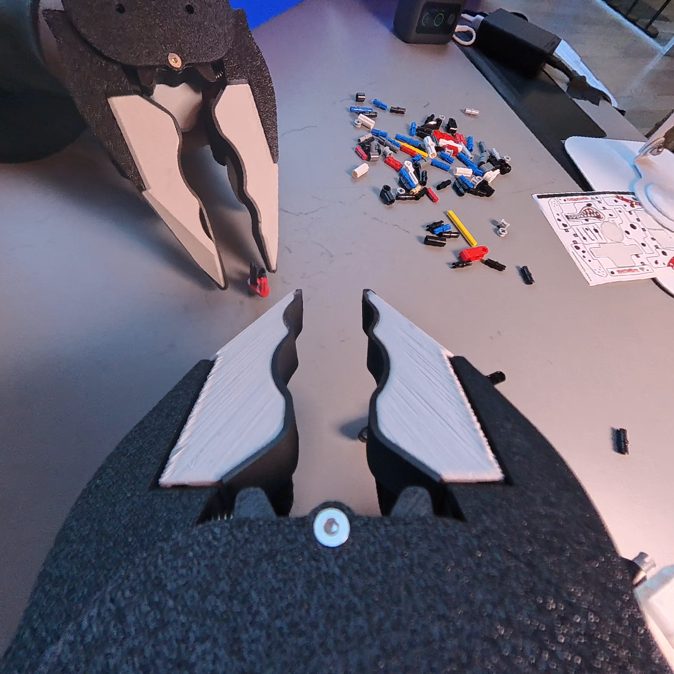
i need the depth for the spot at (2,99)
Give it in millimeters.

That's 210 millimeters.

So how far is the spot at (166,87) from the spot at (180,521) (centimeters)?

21 centimeters

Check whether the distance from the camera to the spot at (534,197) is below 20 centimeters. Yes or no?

no

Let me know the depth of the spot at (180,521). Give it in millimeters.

I'd estimate 57 millimeters.

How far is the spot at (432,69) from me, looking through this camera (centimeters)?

The camera is 38 centimeters from the spot at (432,69).

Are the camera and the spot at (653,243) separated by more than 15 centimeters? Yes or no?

yes

